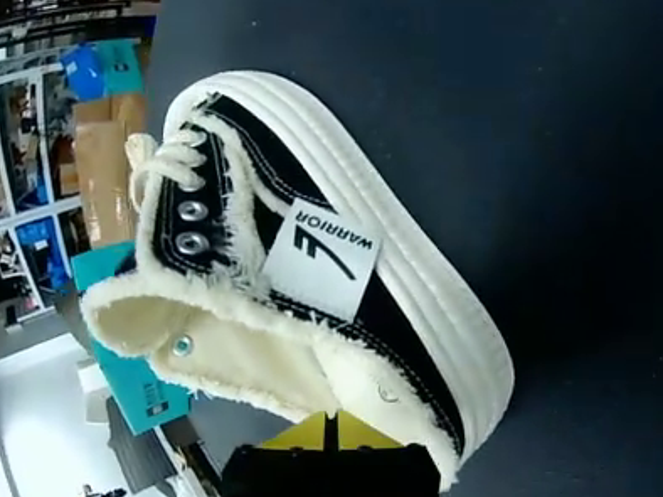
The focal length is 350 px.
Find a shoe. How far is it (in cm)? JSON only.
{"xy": [303, 273], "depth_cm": 11.8}
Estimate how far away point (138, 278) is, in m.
0.10
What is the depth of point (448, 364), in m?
0.11
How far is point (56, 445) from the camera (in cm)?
223.9
